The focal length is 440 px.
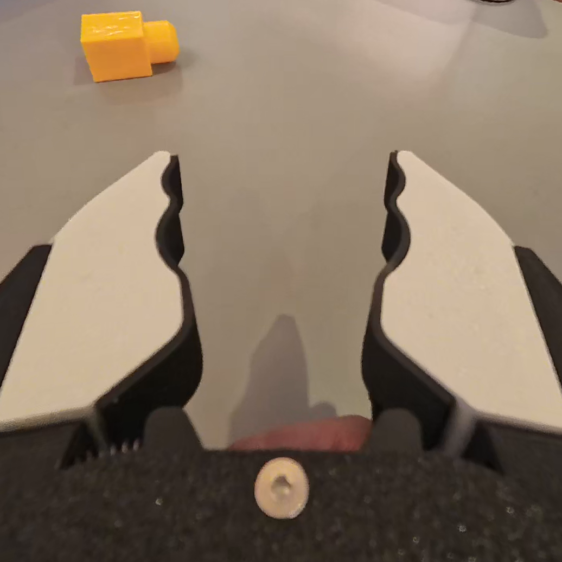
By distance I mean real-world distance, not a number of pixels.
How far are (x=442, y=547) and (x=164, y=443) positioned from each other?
3.4cm

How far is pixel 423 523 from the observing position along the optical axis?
53 millimetres

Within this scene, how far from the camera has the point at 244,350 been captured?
199 mm

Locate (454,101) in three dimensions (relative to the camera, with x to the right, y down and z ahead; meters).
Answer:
(0.121, -0.125, 0.278)

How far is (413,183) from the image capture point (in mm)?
105

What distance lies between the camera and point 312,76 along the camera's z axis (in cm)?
28.4

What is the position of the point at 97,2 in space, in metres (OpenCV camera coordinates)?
(-0.148, -0.227, 0.315)

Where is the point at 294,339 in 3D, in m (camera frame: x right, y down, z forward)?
(0.007, 0.022, 0.202)

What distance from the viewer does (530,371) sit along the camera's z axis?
2.75 inches

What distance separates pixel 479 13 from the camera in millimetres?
331

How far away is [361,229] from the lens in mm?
229

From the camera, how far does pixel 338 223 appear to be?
230mm

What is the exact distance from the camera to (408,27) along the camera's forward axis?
318 millimetres
